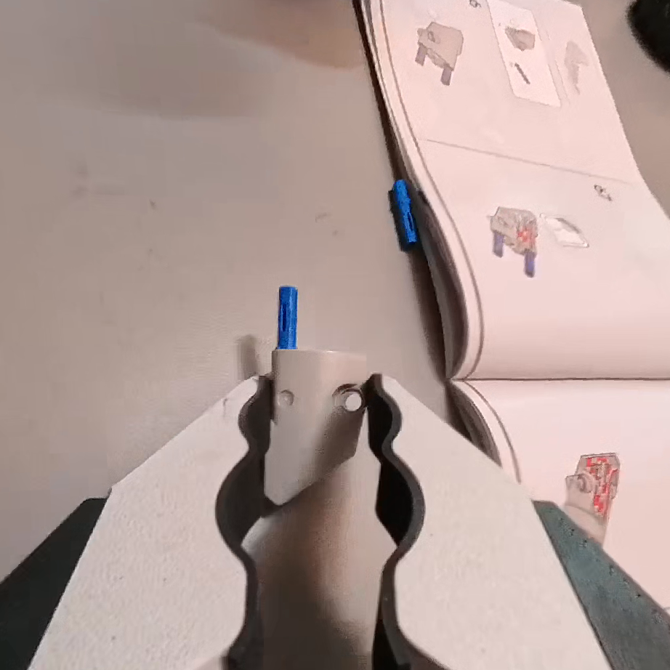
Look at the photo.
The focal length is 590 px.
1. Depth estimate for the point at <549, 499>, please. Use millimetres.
162 millimetres from the camera.
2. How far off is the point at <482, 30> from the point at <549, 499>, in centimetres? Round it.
20 centimetres or so.
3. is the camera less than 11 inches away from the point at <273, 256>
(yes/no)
yes
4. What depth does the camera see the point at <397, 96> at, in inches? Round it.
About 9 inches.
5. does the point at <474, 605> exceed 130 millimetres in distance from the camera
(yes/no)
no
